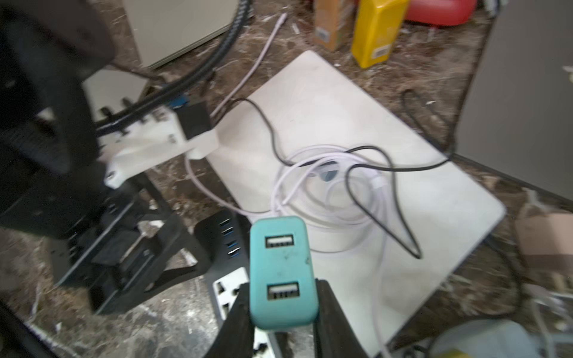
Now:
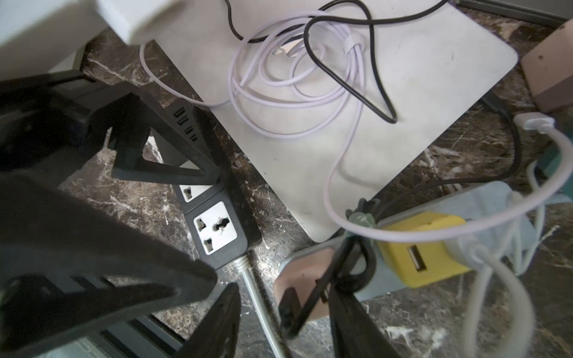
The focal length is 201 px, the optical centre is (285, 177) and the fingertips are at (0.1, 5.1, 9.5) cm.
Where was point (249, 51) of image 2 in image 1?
[289, 173]
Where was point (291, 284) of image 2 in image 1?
out of view
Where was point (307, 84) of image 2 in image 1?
[340, 210]
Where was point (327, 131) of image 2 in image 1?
[358, 252]
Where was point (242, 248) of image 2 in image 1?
out of view
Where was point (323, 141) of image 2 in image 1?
[356, 262]
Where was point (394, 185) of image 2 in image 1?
[420, 309]
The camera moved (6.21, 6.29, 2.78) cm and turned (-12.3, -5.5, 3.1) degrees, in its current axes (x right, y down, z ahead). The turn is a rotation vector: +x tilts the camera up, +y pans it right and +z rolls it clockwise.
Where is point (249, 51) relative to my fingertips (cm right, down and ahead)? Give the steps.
Match in image 1: (289, 173)
Lens distortion: small, but non-square pixels can throw off triangulation
Estimated depth ≈ 21.0 cm
Right of the camera ≈ -3.8 cm
Down from the camera ≈ -12.3 cm
From the fingertips = (right, down, depth) − fingertips = (-3.8, -12.3, 21.0) − (0.1, 5.1, 9.5) = (-3.9, -17.4, 11.5) cm
Is that point where the fingertips would close? no
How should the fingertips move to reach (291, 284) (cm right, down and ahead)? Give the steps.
Match in image 1: out of view, so can't triangulate
Estimated depth ≈ 11.9 cm
Right of the camera ≈ 0.3 cm
Down from the camera ≈ 5.9 cm
From the fingertips = (right, down, depth) − fingertips = (0.3, 5.9, 11.9) − (0.1, 5.1, 9.5) = (0.2, 0.8, 2.4) cm
Is that point where the fingertips would close? no
